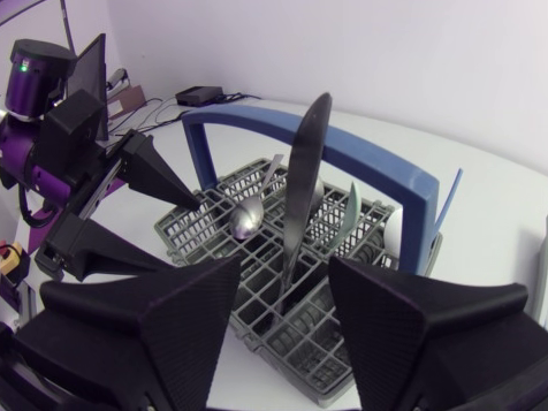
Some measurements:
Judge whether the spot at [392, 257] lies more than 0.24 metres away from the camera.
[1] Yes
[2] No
2
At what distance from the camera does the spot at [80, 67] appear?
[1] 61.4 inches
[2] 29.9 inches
2
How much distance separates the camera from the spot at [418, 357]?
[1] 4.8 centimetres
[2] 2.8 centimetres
1
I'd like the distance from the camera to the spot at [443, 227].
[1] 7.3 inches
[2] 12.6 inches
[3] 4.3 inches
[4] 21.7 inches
2
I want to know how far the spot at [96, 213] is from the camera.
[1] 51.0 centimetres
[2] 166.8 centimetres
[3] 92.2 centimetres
1
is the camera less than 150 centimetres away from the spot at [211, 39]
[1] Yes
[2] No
1
